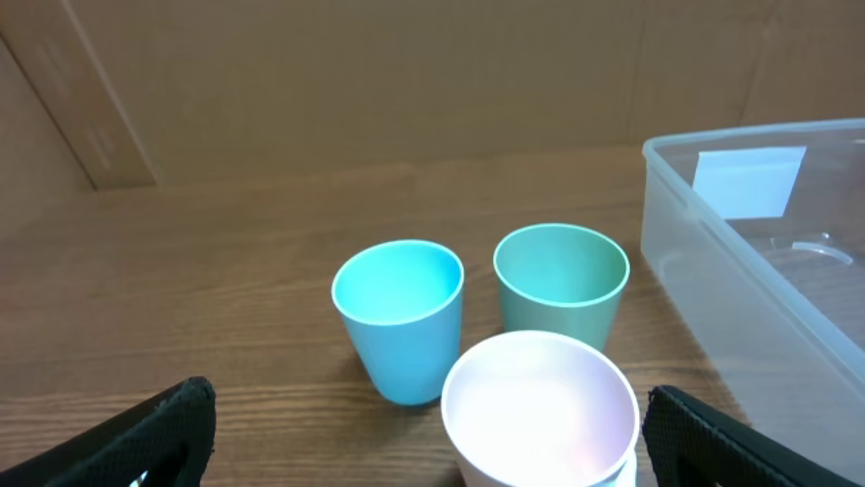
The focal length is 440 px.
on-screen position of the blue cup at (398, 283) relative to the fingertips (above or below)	above
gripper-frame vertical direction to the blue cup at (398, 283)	down
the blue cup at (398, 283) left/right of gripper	left
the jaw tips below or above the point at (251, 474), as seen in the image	above
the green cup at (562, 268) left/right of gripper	right
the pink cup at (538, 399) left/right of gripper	right
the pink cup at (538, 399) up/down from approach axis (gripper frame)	4 inches down
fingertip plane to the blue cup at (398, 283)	7 inches
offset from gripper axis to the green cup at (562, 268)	3 inches right, 3 inches down
